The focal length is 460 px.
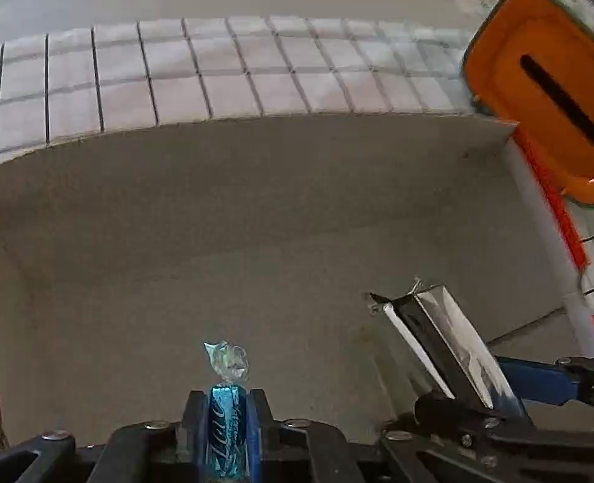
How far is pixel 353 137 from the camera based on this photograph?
21.4cm

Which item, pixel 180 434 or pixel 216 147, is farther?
pixel 216 147

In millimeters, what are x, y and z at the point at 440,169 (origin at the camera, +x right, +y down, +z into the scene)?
(84, -43, 262)

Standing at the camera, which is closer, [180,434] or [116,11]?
[180,434]

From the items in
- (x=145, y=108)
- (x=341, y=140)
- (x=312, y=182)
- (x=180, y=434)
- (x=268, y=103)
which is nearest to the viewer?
(x=180, y=434)

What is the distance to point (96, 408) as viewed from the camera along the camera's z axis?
0.205 meters

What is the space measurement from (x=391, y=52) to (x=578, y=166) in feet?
0.652

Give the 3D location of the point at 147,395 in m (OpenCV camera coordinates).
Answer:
(-0.075, 0.077, 0.217)

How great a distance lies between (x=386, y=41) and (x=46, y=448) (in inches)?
17.28

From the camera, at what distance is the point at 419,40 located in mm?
437

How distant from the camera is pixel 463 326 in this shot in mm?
214

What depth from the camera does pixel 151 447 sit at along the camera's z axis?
0.298ft

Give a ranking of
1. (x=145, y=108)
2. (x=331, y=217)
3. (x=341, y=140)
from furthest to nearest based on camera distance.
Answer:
(x=145, y=108)
(x=331, y=217)
(x=341, y=140)

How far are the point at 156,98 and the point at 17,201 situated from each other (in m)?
0.174

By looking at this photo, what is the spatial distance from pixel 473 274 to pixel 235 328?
0.158 metres

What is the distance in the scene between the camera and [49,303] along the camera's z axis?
0.721 feet

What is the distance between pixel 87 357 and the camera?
215mm

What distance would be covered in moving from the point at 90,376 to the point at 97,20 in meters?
0.293

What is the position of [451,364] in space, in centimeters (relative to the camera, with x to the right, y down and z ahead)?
(7.2, 5.4, 19.8)

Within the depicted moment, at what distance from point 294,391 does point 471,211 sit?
0.514ft

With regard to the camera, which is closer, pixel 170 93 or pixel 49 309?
pixel 49 309

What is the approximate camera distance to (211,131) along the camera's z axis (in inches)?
7.02

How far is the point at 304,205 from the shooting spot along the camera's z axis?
251mm
